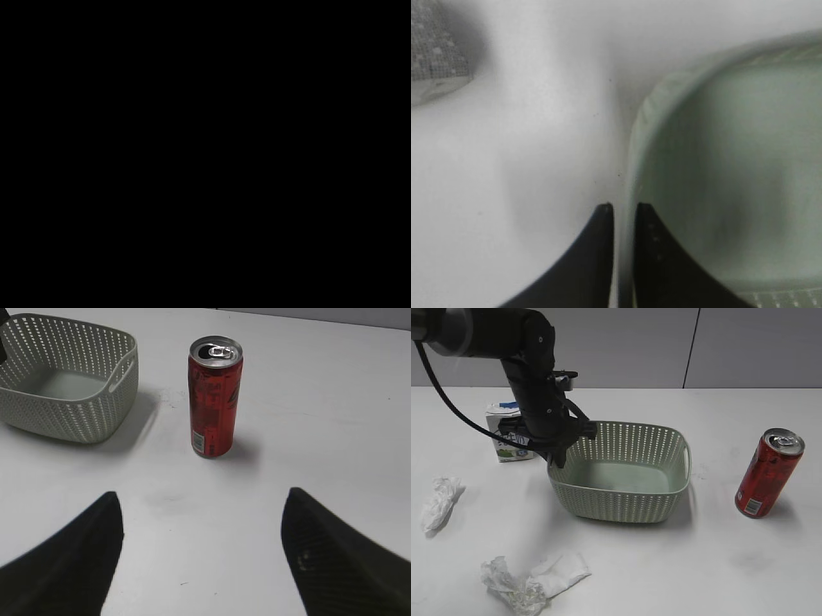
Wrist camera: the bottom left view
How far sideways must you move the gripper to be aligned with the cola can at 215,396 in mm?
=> right by 16
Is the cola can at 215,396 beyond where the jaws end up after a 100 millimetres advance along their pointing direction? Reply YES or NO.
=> YES.
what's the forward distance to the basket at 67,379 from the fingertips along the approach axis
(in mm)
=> 395
